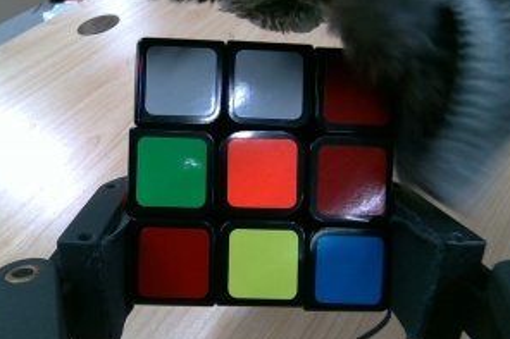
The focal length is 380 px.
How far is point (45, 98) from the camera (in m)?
0.329
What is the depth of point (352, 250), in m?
0.082
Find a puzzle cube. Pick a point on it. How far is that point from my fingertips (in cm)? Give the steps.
Where the fingertips would meet: at (244, 202), depth ≈ 11.2 cm
Puzzle cube: at (262, 172), depth ≈ 8.3 cm
Forward = object depth - fingertip depth = 8.3 - 11.2 = -2.9 cm
Right of the fingertips ≈ 0.2 cm
Down from the fingertips ≈ -0.7 cm
Straight-line distance = √(forward² + right² + down²) = √((-2.9)² + 0.2² + (-0.7)²) = 3.0 cm
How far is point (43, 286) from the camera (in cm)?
6.7
